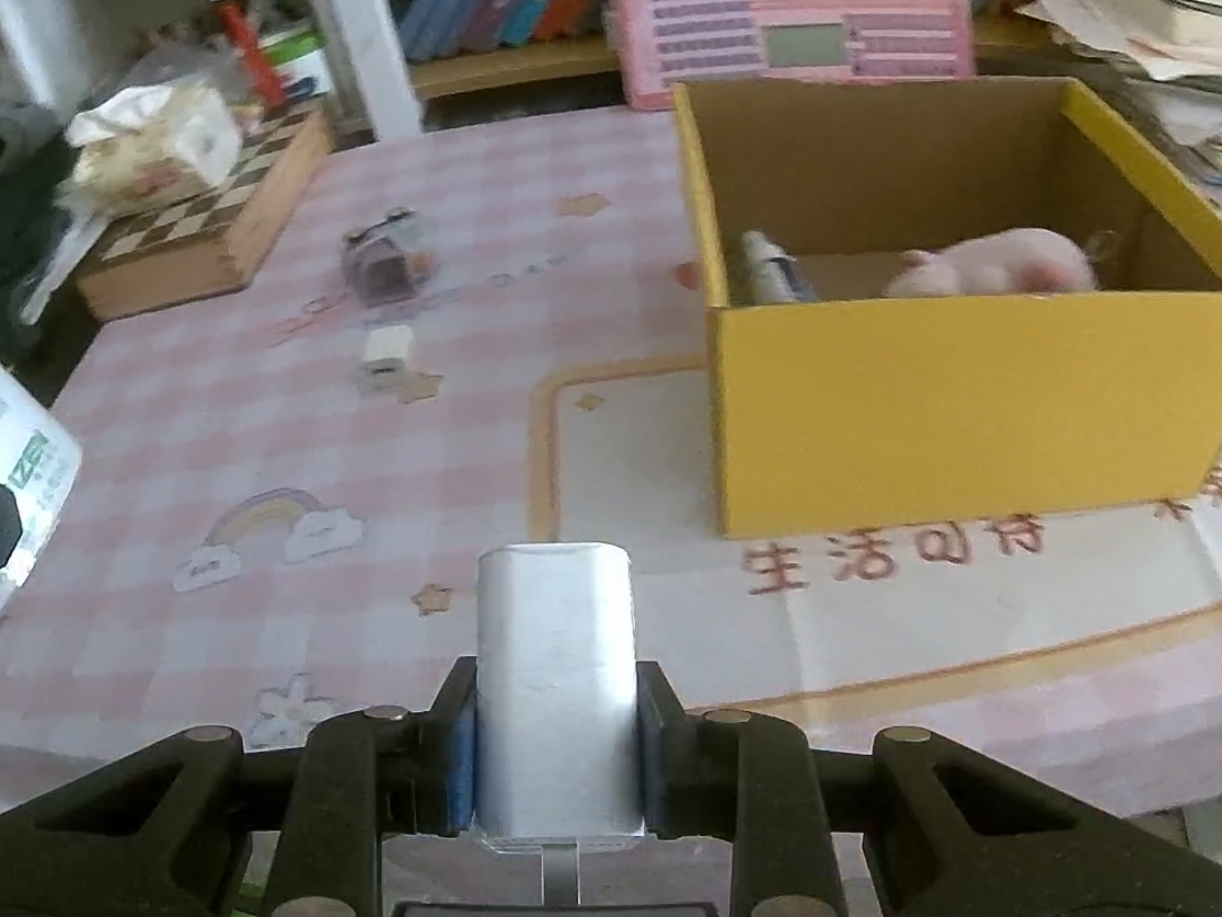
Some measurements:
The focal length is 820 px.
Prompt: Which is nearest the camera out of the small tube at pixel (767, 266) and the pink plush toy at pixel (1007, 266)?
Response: The pink plush toy is in front.

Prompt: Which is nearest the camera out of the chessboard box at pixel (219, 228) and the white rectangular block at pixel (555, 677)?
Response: The white rectangular block is in front.

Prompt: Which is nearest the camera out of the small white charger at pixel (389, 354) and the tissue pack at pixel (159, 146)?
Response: The small white charger is in front.

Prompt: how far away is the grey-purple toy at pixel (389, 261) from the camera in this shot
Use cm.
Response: Close to 48.8 centimeters.

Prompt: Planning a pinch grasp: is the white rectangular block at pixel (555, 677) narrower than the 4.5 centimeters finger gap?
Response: yes

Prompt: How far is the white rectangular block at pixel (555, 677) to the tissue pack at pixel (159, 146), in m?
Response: Straight line: 0.601 meters.

